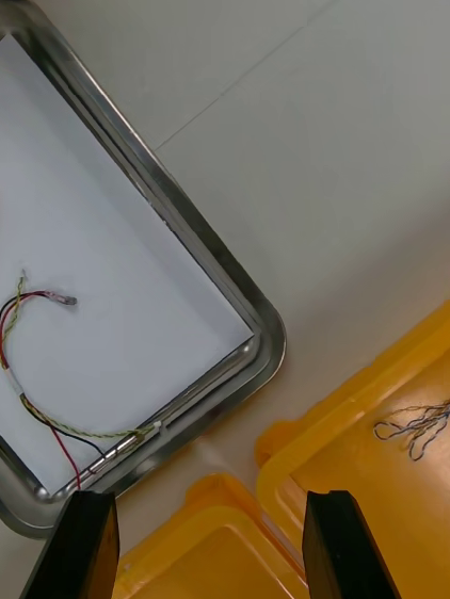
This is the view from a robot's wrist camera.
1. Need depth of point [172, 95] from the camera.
About 12.8 in.
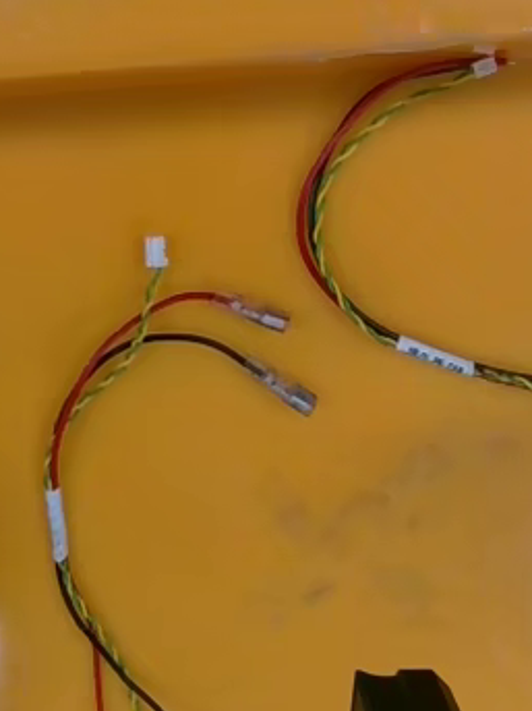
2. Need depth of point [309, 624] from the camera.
About 10.5 in.
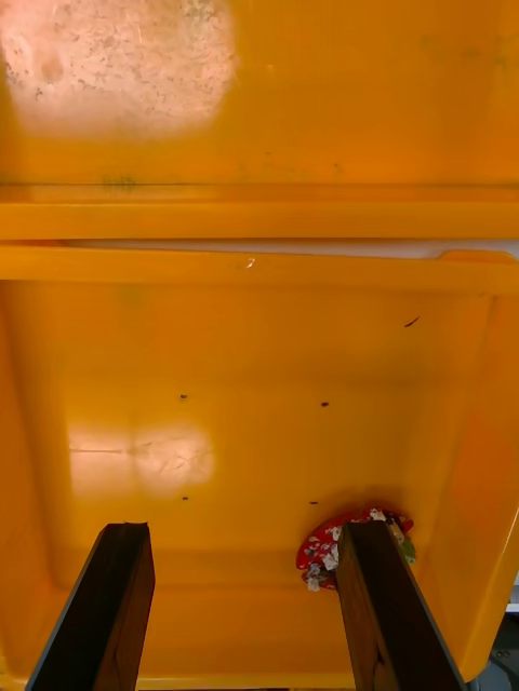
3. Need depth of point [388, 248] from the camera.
About 7.7 in.
